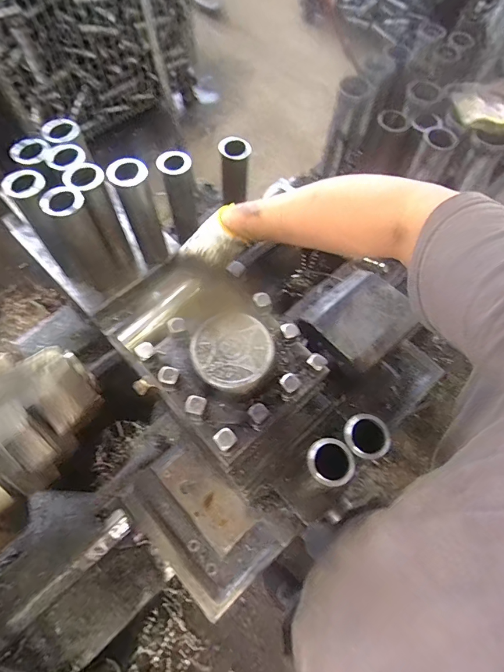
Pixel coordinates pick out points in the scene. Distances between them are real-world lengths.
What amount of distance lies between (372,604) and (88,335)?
53.4 cm

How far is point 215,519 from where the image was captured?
20.51 inches

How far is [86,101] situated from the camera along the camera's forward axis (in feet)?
5.802

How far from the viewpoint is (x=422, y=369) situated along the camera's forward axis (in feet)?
2.021

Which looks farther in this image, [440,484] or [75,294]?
[75,294]

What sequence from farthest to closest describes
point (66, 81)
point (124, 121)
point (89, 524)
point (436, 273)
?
point (124, 121), point (66, 81), point (89, 524), point (436, 273)

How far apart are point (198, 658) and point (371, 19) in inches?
110.58

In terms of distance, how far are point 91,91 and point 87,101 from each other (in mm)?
44

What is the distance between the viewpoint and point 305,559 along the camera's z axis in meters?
1.218

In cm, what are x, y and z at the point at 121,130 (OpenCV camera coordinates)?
(-65.1, -102.3, 196.0)

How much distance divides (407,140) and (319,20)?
2184mm

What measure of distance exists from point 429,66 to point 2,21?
1540mm

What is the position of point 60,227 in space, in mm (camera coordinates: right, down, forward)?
(-242, -136, 497)

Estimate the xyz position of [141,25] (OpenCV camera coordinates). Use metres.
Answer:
(-0.470, -1.321, 1.676)

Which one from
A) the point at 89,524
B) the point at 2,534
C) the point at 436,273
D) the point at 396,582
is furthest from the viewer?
the point at 89,524

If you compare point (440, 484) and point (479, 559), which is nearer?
point (479, 559)

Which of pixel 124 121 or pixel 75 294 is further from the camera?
pixel 124 121

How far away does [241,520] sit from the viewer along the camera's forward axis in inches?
20.49

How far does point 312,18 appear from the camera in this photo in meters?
2.306

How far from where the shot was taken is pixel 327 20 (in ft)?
7.259

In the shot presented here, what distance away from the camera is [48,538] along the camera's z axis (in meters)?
0.532

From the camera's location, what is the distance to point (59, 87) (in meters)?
1.663

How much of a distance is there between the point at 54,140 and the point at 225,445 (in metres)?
0.455
